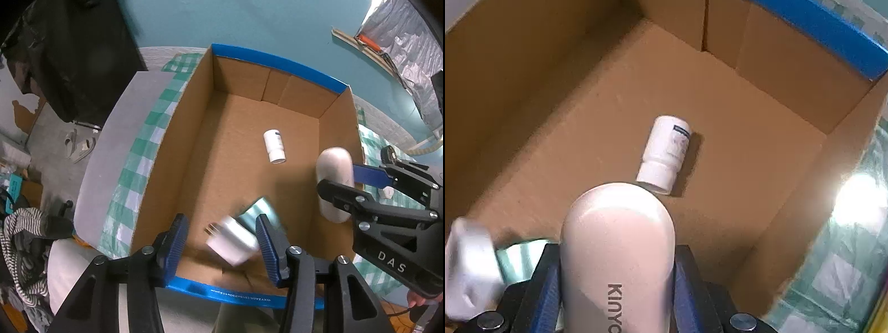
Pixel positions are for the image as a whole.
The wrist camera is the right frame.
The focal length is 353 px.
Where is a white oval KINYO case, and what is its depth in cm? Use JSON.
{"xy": [614, 289], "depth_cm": 10.1}
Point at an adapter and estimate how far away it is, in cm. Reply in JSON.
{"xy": [469, 277], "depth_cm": 18.6}
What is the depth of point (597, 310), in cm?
10.1
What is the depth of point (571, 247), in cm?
10.4
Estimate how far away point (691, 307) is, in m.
0.084
